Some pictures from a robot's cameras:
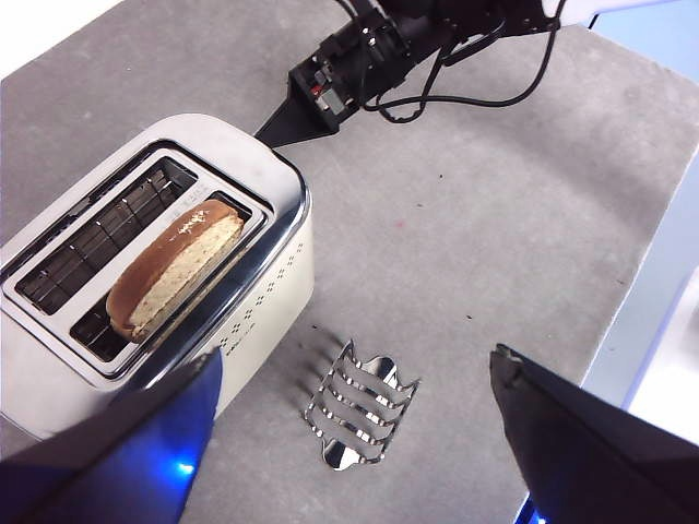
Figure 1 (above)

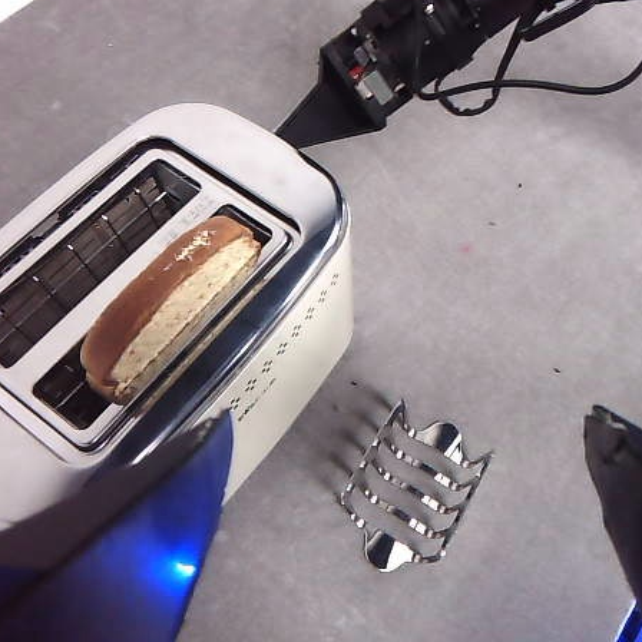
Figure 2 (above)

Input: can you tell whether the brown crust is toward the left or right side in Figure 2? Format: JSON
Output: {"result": "left"}
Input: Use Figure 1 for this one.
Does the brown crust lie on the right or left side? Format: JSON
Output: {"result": "left"}
